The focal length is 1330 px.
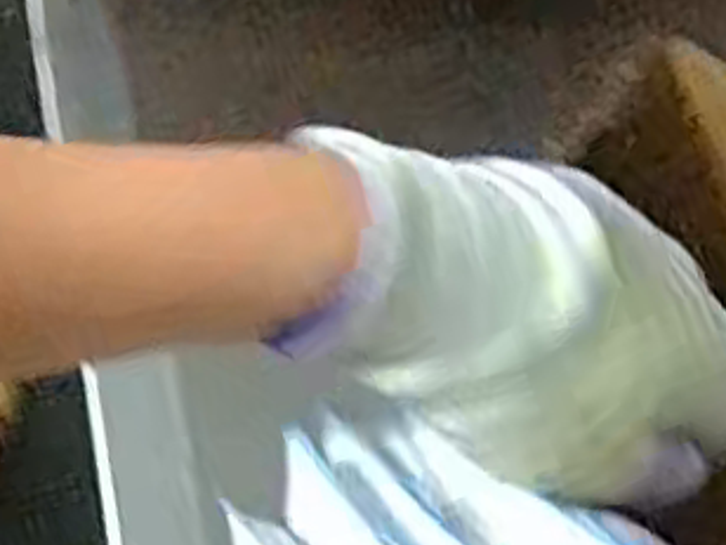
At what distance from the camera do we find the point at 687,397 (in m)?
0.32

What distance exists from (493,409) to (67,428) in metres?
0.91

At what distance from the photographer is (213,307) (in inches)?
11.00

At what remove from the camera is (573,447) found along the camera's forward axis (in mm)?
305

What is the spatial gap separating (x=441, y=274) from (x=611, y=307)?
0.04m

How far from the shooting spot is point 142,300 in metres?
0.28

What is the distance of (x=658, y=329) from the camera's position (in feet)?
0.98

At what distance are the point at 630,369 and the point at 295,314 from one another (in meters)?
0.07

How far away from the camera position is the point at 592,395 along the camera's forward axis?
30.0cm

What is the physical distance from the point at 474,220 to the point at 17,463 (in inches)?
36.57

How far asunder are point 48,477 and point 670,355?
91.9 centimetres

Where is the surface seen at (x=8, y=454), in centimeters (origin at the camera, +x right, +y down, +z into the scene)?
(-31.3, 16.1, 114.1)

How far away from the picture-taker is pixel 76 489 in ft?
3.75

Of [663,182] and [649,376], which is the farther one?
[663,182]

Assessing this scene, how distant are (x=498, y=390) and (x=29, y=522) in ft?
3.00

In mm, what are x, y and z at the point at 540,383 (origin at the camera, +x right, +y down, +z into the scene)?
(37, 24, 295)

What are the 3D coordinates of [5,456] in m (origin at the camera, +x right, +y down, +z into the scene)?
(-0.315, 0.163, 1.141)

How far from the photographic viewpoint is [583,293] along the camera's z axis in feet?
0.96

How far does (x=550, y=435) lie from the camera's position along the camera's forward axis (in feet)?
0.99

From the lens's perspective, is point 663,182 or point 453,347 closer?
point 453,347
